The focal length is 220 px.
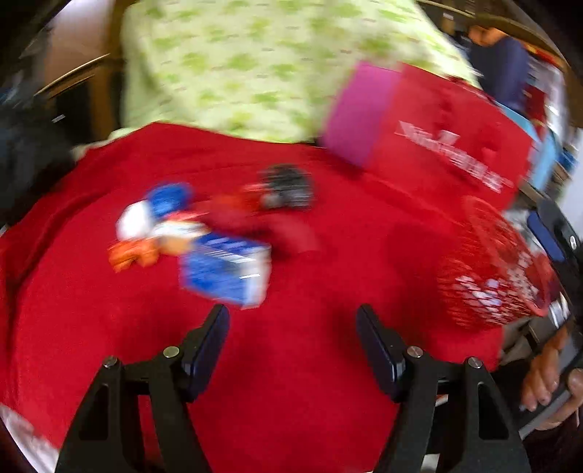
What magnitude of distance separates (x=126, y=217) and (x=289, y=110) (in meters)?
0.784

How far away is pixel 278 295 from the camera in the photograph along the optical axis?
268 millimetres

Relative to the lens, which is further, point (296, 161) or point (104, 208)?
point (296, 161)

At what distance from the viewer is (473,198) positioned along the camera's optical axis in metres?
0.277

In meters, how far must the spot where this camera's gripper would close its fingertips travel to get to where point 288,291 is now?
0.144

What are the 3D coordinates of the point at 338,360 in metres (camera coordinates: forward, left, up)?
(0.217, -0.051, -0.120)

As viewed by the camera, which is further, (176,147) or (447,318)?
(176,147)

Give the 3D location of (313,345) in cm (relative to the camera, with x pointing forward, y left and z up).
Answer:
(22.7, -2.5, -10.4)

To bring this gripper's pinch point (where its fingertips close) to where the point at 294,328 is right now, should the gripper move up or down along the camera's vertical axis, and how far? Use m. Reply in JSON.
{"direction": "down", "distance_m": 0.053}

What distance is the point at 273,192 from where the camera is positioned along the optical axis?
1.232 ft

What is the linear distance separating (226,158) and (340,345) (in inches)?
20.73

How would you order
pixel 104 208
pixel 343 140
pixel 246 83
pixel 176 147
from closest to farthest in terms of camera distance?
pixel 104 208 < pixel 176 147 < pixel 343 140 < pixel 246 83

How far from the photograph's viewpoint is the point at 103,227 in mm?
310

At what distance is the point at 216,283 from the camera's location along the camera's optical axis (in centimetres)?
24.3

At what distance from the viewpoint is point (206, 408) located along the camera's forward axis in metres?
0.166

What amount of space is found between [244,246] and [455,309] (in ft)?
1.060

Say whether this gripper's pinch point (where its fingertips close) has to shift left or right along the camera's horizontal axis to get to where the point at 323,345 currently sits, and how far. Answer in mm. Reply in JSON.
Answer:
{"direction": "right", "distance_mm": 36}

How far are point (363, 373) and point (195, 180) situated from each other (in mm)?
482

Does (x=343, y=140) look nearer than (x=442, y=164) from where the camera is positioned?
No

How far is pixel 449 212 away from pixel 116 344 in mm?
634

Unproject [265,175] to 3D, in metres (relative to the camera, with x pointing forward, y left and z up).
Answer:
(0.381, 0.045, 0.133)

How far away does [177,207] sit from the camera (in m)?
0.320

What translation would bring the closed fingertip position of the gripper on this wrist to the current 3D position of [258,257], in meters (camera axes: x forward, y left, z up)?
(0.113, 0.036, 0.027)

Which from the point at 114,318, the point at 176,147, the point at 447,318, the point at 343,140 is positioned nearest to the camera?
the point at 114,318

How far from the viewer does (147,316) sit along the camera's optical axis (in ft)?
0.731

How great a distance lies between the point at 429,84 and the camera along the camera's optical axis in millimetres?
287

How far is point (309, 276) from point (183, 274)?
6.70 inches
